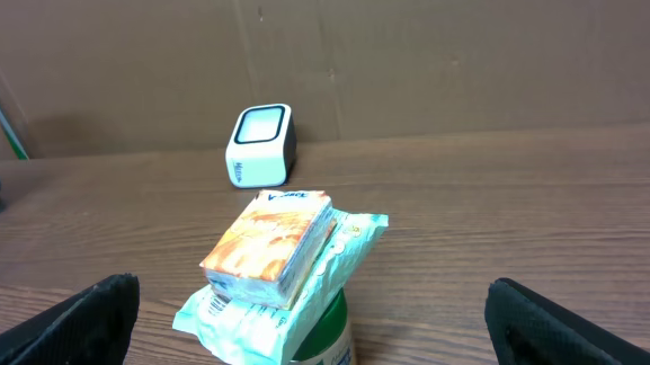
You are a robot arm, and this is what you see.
> vertically in the picture, does the green-lidded jar go down or up to reach the packet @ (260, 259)?
[1] down [2] up
2
> From the packet, is the gripper toward the left or right edge of the image?
[1] left [2] right
2
> Would the fingertips overshoot the packet if the gripper advanced 0.04 m?
[1] Yes [2] No
2
